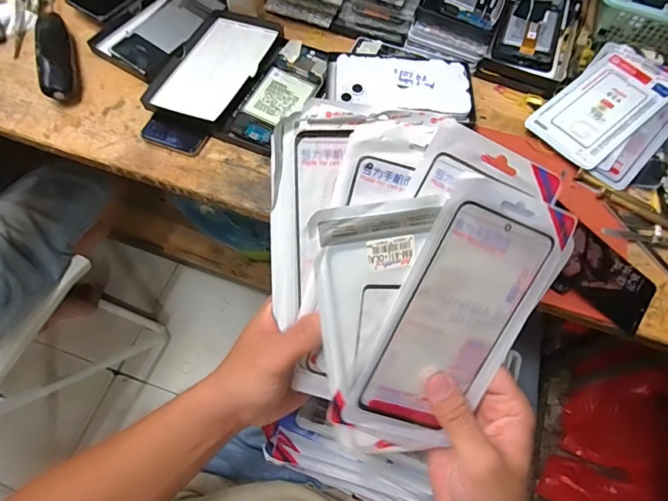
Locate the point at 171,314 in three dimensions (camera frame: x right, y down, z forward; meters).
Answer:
(-0.423, 0.168, 1.173)

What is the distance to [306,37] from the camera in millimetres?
582

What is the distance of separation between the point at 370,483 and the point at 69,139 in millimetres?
491

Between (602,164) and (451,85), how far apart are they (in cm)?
19.2

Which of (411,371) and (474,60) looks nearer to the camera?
(411,371)

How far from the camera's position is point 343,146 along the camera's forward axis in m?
0.286

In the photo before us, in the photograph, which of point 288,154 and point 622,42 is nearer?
point 288,154

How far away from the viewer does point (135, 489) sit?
1.076 feet

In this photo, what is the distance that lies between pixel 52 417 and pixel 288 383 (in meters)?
0.951

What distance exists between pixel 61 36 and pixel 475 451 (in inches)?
25.40

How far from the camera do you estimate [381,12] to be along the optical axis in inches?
21.78

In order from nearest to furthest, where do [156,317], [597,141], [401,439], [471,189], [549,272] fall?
[471,189] < [549,272] < [401,439] < [597,141] < [156,317]

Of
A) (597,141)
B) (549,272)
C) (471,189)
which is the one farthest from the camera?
(597,141)

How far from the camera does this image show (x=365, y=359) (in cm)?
29.5

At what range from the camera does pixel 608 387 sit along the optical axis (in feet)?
2.829

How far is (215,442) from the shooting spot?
340 mm

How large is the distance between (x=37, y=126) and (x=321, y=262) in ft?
1.487

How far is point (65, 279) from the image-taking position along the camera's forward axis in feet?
2.481

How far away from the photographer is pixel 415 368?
0.302 metres

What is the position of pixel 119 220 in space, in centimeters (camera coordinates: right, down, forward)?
(-44.9, -6.4, 94.8)

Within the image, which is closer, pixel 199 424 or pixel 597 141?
pixel 199 424

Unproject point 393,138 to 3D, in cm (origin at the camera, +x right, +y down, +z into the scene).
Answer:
(3.7, -7.0, 27.5)

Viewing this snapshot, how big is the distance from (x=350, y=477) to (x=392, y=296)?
19.5 centimetres
